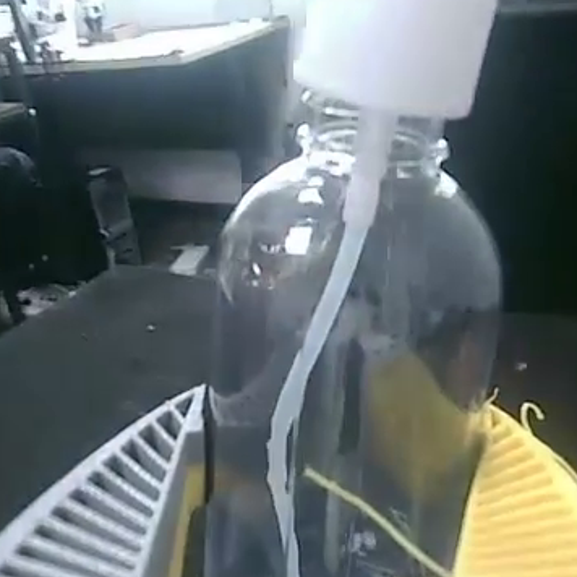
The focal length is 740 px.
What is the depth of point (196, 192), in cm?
222.0
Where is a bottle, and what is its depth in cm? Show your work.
Location: (386, 436)
Edges: (212, 381), (483, 400)
Span in the image = √((483 − 212)² + (400 − 381)²) = 272 px
True span ≈ 4.0 cm
Distance = focal length × true span ÷ span in the image = 740 × 4.0 ÷ 272 = 10.9 cm
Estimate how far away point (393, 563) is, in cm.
10.5
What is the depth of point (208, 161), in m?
2.164
